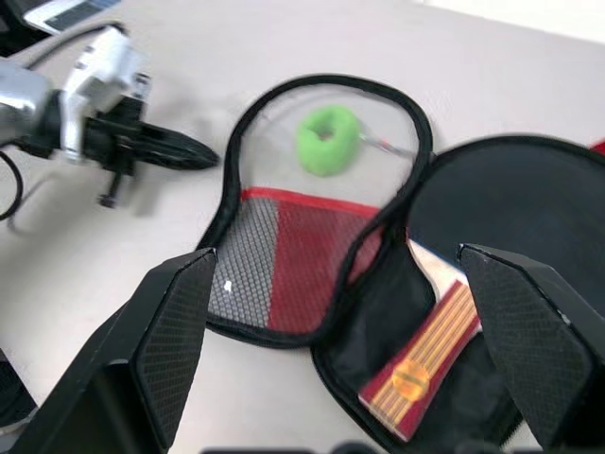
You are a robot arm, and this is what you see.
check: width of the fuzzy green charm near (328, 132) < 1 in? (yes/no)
no
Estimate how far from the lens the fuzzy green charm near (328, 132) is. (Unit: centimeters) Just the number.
36.1
